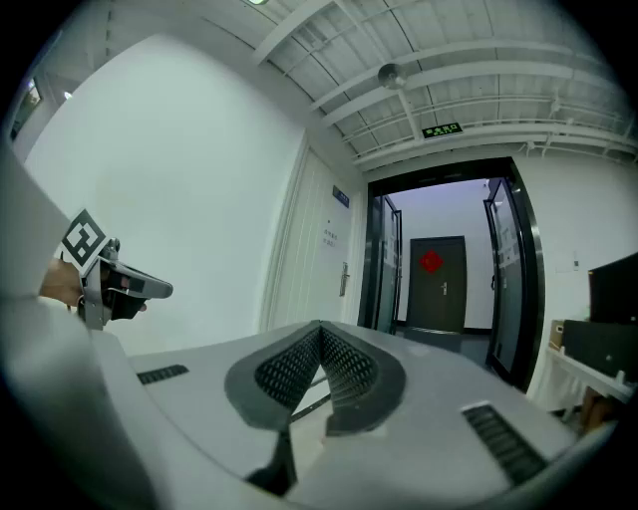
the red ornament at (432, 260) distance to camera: 3302 millimetres
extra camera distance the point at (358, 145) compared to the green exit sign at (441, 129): 864 millimetres
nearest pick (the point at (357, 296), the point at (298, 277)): the point at (298, 277)
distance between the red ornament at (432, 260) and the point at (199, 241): 4322 millimetres
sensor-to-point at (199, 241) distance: 556 millimetres
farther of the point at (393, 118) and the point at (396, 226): the point at (396, 226)
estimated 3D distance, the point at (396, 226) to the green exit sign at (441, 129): 1646 millimetres
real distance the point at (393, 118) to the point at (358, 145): 570 millimetres
